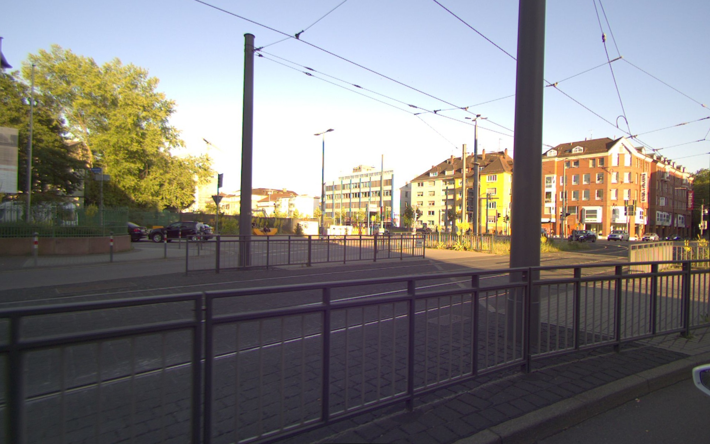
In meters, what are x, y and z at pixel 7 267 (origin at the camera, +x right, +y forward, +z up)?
(-9.62, 9.99, -1.13)

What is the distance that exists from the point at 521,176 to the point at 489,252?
1446cm

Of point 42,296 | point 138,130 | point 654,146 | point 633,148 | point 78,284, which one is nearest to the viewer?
point 42,296

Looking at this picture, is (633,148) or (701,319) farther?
(633,148)

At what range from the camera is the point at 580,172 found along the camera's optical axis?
77.0 metres

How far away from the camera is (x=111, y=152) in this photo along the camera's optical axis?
4528 cm

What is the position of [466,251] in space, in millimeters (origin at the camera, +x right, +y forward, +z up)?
(5349, 17852, -1245)

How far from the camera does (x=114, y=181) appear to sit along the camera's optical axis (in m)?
48.1

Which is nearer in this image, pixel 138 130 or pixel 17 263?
pixel 17 263

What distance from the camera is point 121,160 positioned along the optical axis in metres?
46.4

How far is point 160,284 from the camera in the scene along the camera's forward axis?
758 centimetres

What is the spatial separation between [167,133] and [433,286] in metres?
58.2

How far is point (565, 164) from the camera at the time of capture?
79.2 m

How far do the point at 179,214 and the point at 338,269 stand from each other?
39020 mm

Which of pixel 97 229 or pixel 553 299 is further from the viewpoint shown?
pixel 97 229

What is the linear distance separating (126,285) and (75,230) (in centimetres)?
958

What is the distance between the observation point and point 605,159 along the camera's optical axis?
73842 mm

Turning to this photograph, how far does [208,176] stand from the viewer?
2245 inches

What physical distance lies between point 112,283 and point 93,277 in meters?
2.04

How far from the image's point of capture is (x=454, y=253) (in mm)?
16434

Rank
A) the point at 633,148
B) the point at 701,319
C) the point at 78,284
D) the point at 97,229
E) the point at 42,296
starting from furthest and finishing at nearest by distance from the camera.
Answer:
the point at 633,148, the point at 97,229, the point at 78,284, the point at 42,296, the point at 701,319

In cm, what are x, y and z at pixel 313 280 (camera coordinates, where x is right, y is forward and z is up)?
(-103, 844, -125)

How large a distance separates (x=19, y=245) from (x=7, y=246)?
32cm
